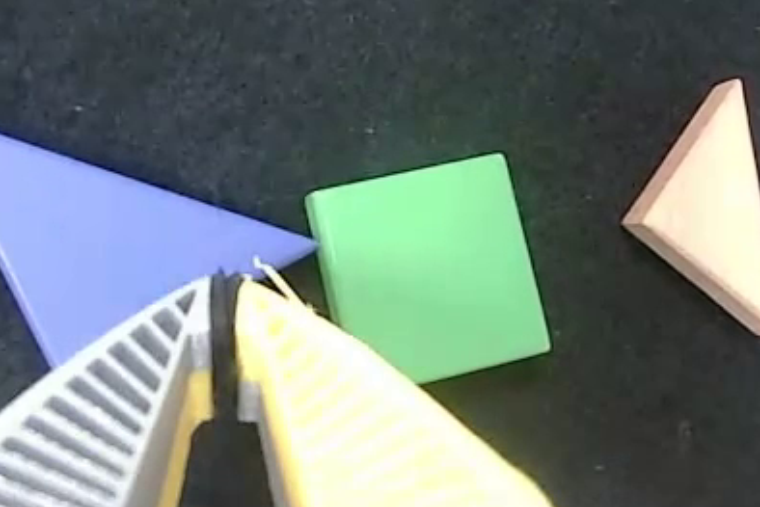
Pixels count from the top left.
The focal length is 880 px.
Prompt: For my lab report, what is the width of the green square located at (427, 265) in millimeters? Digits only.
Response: 36

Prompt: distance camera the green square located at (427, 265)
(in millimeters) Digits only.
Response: 147

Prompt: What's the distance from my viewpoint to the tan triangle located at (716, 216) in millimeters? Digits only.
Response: 159

